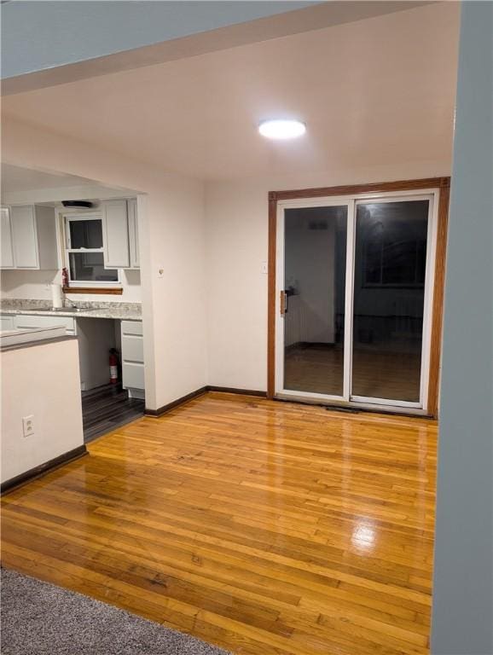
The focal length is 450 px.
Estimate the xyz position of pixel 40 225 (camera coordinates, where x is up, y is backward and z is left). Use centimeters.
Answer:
(128, -566, 259)

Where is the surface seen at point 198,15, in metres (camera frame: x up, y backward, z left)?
(0.88, -1.27, 0.14)

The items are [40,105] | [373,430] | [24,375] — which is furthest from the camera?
[373,430]

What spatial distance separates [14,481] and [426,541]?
2.61m

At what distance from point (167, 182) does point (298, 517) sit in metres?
3.30

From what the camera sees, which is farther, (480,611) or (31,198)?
(31,198)

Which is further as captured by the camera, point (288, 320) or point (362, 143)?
point (288, 320)

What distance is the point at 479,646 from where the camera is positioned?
3.56 feet

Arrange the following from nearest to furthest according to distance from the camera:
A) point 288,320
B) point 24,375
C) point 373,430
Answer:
point 24,375
point 373,430
point 288,320

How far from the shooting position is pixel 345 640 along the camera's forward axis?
1.79 m

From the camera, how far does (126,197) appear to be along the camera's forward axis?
16.0 feet

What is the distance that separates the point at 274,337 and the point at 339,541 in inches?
108

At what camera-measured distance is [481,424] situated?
1037 mm

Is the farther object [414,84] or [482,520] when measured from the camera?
[414,84]

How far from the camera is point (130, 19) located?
4.49 feet

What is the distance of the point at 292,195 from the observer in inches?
184

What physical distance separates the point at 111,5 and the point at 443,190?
349 cm

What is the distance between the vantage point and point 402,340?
15.2 ft

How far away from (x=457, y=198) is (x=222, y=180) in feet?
13.8

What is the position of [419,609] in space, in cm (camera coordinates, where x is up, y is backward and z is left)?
(-122, -195, -75)

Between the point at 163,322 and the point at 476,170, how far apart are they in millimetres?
3783

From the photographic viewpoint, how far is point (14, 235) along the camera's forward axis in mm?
5773

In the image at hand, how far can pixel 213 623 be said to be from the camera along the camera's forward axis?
187 cm
